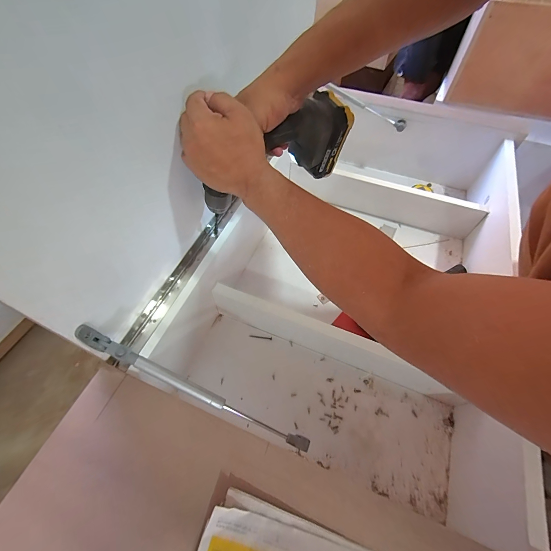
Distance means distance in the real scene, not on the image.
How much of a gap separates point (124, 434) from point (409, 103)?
0.935 m

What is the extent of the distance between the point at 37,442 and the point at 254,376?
1.008 meters

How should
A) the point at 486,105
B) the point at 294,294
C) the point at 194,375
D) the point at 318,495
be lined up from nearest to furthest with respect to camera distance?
1. the point at 318,495
2. the point at 194,375
3. the point at 294,294
4. the point at 486,105

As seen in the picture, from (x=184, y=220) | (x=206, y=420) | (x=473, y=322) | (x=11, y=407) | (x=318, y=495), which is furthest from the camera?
(x=11, y=407)

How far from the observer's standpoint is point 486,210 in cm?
64.4

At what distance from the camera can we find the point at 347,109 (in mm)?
398

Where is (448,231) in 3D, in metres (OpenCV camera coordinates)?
(0.452, -0.114, 0.725)

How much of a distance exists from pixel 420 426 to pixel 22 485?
22.21 inches

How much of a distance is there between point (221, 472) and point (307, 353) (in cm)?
29.2

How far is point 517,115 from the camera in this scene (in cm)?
116.2

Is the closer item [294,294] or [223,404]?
[223,404]

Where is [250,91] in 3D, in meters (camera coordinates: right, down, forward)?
(-0.030, -0.221, 0.333)

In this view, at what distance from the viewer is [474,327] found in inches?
6.57

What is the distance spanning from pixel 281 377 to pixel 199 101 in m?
0.463

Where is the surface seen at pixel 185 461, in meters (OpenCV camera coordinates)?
(-0.103, 0.212, 0.316)

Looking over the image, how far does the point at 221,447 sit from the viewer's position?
1.059ft

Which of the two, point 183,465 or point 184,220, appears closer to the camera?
point 183,465

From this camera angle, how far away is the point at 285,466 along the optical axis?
316mm

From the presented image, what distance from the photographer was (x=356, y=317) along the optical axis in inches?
10.23

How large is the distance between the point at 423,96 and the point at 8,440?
242.9 cm

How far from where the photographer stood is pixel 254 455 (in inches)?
12.63

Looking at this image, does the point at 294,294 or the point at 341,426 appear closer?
the point at 341,426

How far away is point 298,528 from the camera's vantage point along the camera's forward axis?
27.8 centimetres
